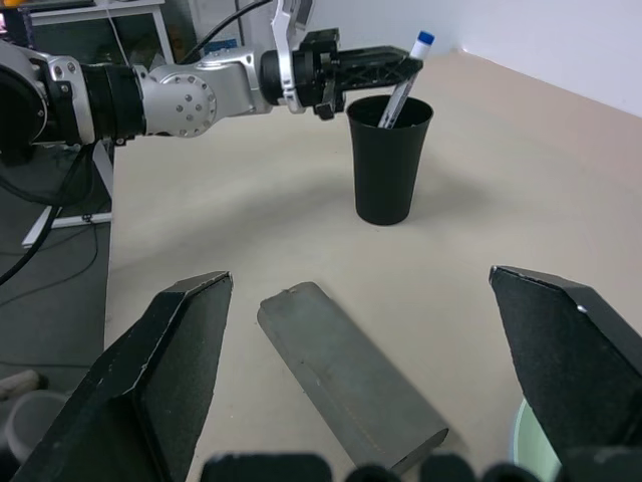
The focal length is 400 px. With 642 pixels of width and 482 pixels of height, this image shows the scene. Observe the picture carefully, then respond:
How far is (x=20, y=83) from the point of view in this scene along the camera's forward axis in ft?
0.83

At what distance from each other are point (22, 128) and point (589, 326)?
0.33 meters

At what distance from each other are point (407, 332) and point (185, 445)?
0.800ft

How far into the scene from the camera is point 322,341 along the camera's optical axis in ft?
0.89

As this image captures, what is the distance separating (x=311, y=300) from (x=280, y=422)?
88 mm

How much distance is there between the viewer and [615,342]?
6.3 cm

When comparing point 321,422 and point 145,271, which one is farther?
point 145,271

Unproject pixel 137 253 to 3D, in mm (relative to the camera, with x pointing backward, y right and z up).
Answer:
(-383, -174, -12)

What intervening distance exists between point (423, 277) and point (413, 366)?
0.09 meters

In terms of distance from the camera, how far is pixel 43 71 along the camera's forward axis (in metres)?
0.27

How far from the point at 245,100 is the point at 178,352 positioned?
0.32 m

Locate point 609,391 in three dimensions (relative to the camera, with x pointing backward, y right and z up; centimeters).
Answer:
(-6.4, 4.8, -2.4)

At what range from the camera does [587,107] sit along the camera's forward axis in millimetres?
588

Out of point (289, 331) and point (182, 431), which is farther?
point (289, 331)

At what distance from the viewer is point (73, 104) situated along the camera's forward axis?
0.929 feet

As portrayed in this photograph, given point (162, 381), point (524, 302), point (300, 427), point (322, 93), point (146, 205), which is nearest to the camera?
point (162, 381)

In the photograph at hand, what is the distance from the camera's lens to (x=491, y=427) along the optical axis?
24.2cm

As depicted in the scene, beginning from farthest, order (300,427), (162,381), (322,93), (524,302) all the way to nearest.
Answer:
(322,93)
(300,427)
(524,302)
(162,381)

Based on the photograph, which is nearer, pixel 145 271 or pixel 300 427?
pixel 300 427

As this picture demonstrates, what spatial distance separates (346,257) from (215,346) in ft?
0.92

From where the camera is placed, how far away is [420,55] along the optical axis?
311 mm

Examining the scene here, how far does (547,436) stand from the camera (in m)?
0.08

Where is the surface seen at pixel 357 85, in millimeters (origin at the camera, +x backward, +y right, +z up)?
(-328, 34, 129)
